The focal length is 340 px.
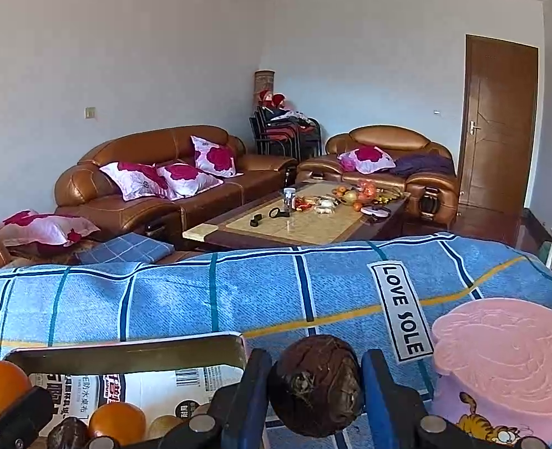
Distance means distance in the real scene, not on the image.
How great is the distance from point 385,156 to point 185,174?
191.5 centimetres

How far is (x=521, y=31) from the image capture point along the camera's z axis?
2.765 metres

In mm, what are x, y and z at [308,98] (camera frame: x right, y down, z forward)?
(374, -1609, 4120)

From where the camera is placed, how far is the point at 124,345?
0.216 m

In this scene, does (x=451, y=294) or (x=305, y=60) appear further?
(x=305, y=60)

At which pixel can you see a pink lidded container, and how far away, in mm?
(512, 371), 125 mm

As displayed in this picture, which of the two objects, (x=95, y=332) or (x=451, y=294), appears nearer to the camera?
(x=95, y=332)

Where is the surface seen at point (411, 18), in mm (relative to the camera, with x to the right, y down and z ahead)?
(1519, -2545, 3326)

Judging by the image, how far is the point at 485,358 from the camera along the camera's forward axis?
13.7cm

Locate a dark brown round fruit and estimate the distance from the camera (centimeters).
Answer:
[314, 386], 10.0 centimeters

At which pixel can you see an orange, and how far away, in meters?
(116, 423), 0.164 meters

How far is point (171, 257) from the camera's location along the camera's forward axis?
1.347 metres

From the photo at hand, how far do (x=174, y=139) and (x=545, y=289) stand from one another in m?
3.028

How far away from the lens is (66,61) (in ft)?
6.677

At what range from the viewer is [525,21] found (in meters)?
2.693

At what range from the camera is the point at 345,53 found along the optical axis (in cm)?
377.9

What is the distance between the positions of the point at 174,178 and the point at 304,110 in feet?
7.770

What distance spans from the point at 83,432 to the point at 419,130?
13.534 feet

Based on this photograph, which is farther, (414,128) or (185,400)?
(414,128)

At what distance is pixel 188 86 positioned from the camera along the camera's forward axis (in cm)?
326.0
